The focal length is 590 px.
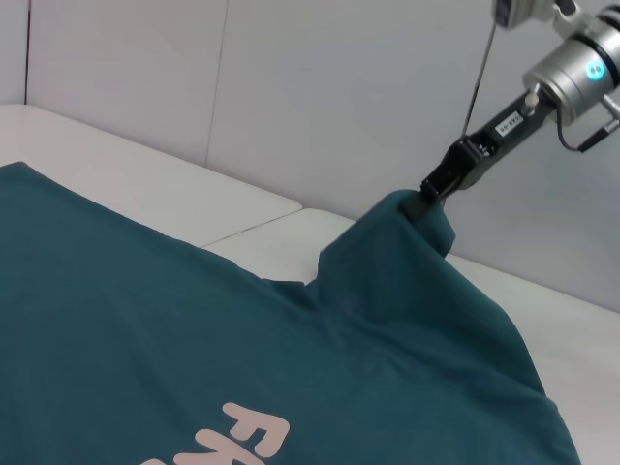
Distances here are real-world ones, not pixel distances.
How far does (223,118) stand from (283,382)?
1.889ft

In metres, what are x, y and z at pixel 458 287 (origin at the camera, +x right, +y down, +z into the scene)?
(0.132, 0.043, 0.506)

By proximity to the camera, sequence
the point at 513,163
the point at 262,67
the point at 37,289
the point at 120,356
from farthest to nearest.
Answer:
the point at 262,67, the point at 513,163, the point at 37,289, the point at 120,356

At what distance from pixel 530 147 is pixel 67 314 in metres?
0.556

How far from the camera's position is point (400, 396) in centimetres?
43.6

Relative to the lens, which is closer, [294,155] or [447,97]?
[447,97]

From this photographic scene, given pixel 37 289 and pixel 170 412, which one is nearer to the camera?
pixel 170 412

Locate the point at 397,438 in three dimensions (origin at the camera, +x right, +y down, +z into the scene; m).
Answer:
(0.062, 0.133, 0.392)

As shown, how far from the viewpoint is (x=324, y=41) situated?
31.99 inches

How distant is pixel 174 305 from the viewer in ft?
1.631

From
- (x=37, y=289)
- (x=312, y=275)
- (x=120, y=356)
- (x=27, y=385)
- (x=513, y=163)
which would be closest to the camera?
(x=27, y=385)

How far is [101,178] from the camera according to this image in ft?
2.542

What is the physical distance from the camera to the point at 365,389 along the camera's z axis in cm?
43.5

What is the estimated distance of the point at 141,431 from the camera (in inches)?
13.77

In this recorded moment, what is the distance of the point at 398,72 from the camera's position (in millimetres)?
776

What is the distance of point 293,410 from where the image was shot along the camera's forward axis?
0.396 m

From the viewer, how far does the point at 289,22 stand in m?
0.830

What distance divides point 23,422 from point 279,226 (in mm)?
452

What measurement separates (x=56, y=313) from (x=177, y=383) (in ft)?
0.395

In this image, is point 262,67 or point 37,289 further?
point 262,67

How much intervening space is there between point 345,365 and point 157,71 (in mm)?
660

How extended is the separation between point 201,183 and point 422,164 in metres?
0.314

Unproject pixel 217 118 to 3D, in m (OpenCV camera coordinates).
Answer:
(-0.134, -0.183, 0.916)
